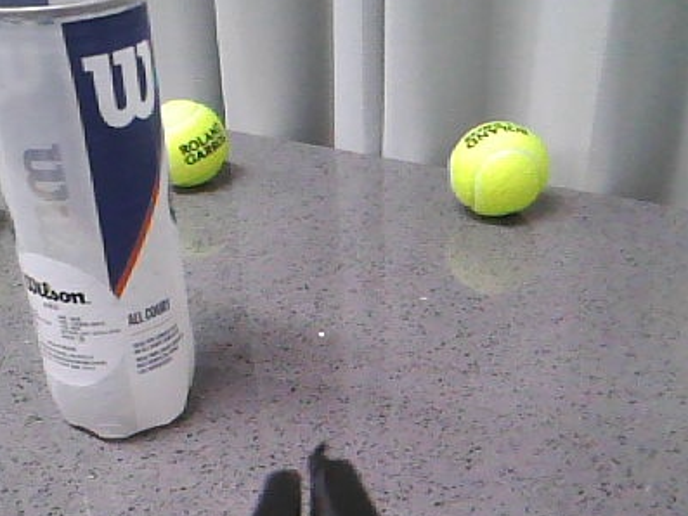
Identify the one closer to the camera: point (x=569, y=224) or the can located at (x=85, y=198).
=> The can located at (x=85, y=198) is nearer the lens.
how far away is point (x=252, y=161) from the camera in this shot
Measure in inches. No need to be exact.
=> 29 in or so.
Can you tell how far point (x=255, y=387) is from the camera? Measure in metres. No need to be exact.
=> 0.45 m from the camera.
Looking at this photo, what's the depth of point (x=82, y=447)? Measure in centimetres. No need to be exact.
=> It's about 41 cm away.
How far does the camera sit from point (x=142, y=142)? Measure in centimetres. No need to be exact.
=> That's 35 cm.
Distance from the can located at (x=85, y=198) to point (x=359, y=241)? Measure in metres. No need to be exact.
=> Just about 0.28 m.
